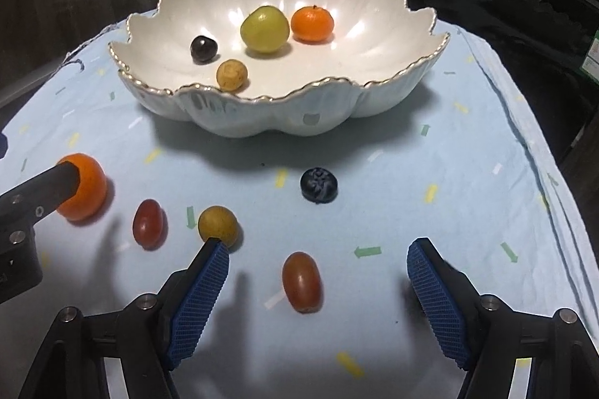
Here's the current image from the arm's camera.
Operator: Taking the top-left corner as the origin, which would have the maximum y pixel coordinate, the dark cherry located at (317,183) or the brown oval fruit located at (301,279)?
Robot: The brown oval fruit.
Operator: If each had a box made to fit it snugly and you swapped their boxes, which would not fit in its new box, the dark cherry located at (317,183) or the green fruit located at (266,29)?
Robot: The green fruit.
